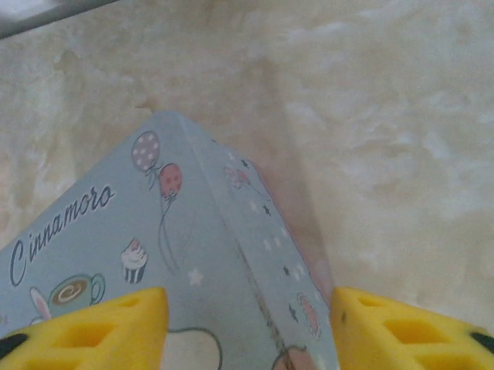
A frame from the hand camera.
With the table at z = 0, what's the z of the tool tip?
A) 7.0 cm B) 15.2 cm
A)
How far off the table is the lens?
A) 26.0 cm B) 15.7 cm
B)
